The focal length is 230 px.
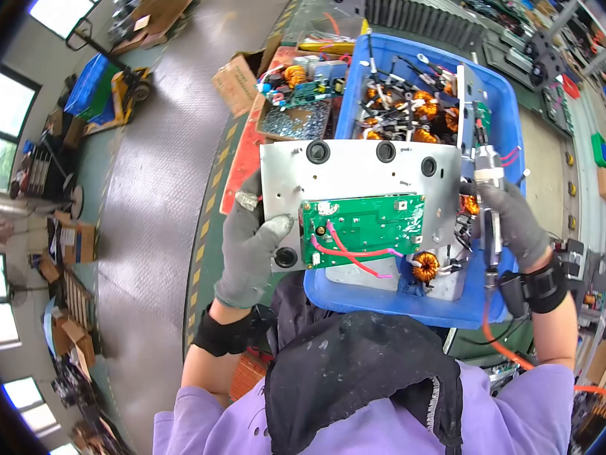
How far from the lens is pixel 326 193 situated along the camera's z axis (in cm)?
24.9

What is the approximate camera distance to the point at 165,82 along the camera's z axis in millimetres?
1595

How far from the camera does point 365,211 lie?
25.5 cm

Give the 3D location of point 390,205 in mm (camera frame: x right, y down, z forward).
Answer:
(102, -26, 257)

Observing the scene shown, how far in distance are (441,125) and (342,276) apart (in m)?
0.46

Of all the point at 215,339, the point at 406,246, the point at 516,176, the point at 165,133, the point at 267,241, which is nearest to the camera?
the point at 267,241

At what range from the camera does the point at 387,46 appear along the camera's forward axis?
15.52 inches

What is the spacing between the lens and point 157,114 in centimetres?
161.6

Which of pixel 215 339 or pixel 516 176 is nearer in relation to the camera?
pixel 215 339

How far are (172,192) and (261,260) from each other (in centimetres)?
160.9

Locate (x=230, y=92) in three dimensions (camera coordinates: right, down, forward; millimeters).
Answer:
(-350, -629, 921)

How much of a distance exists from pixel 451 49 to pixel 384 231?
32.72 inches

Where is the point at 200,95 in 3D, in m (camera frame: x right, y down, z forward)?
(-0.865, -1.074, 1.550)

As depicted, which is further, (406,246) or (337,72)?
(337,72)

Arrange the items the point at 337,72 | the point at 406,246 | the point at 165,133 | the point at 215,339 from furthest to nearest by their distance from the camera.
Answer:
1. the point at 165,133
2. the point at 337,72
3. the point at 406,246
4. the point at 215,339

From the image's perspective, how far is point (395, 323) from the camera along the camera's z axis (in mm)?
295

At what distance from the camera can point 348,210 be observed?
25.1 centimetres

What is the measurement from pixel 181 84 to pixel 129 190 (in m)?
1.04

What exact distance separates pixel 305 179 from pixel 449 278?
495 millimetres

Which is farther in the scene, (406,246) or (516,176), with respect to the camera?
(516,176)

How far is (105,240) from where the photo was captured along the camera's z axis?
5.908 ft

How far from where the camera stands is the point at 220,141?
4.817 ft

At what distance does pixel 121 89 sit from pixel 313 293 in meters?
2.27
